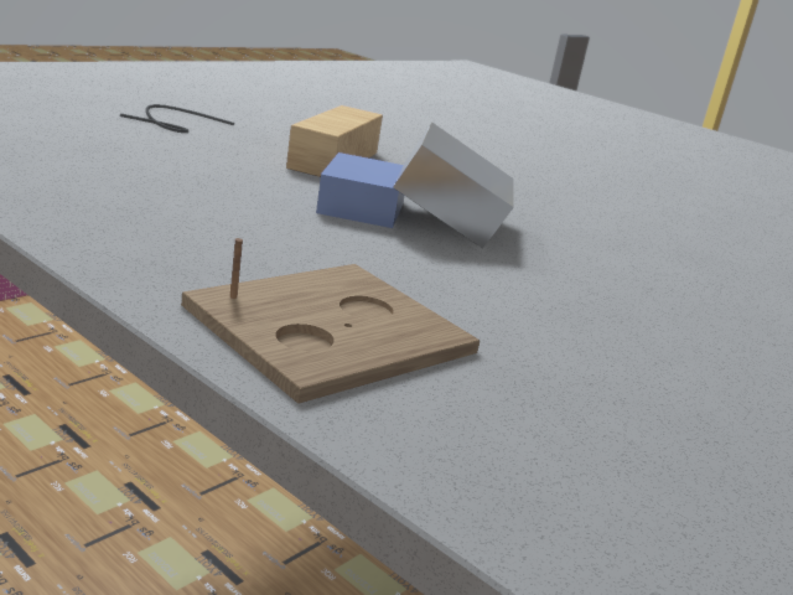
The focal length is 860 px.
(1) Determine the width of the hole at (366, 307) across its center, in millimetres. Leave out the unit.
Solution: 34
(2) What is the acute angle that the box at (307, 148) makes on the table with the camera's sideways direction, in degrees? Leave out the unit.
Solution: 73
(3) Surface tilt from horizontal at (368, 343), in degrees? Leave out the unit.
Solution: 0
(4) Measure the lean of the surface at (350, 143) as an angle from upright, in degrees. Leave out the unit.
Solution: 0
